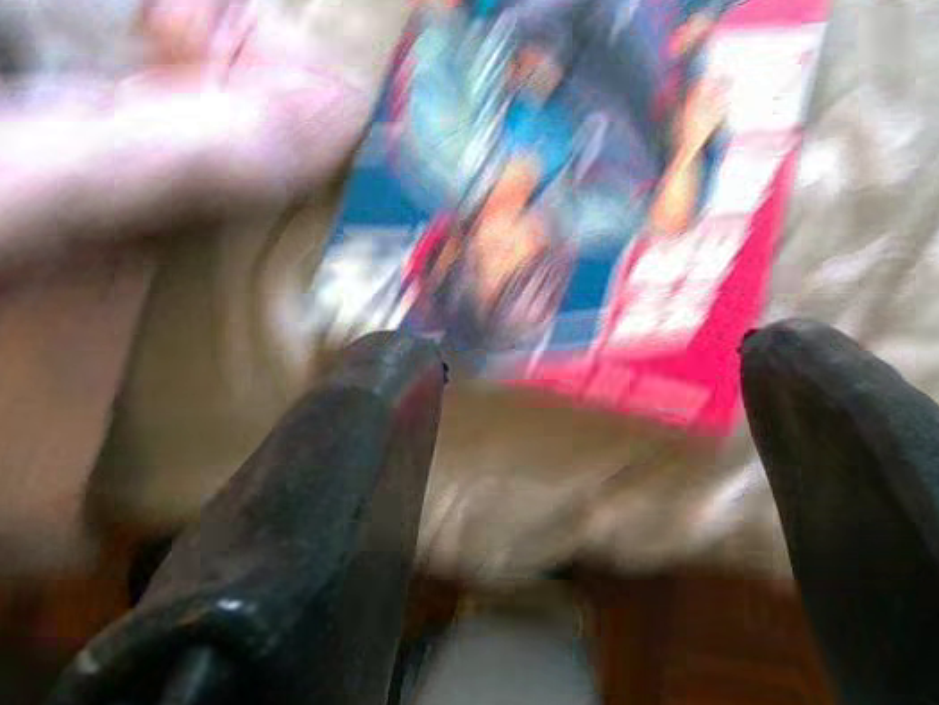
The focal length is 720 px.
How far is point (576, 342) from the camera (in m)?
0.243
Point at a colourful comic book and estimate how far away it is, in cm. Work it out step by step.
Pixel: (575, 169)
Endpoints: (387, 77), (792, 176)
Apparent size = sqrt((792 - 387)**2 + (176 - 77)**2) = 417 px
Real size ~ 14.8 cm
Distance from the camera = focal length * real size / apparent size = 720 * 14.8 / 417 = 25.6 cm
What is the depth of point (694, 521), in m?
0.265
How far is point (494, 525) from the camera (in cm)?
26.1
